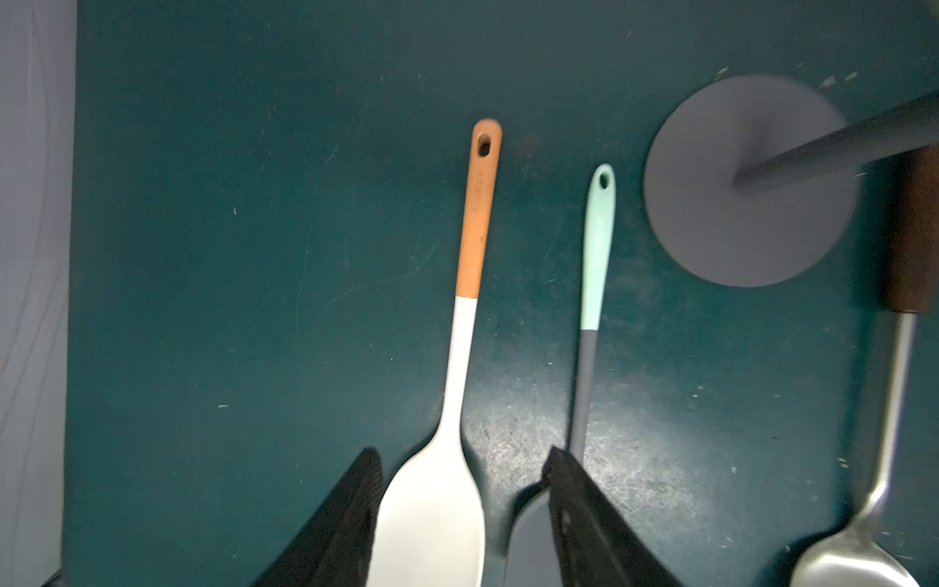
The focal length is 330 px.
Q: Are my finger tips less than 10cm off from the orange handle at pixel (487, 133)? Format: JSON
A: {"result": false}
Q: Are my finger tips less than 15cm off from the mint-handled spatula at pixel (533, 539)? Format: JSON
A: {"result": false}
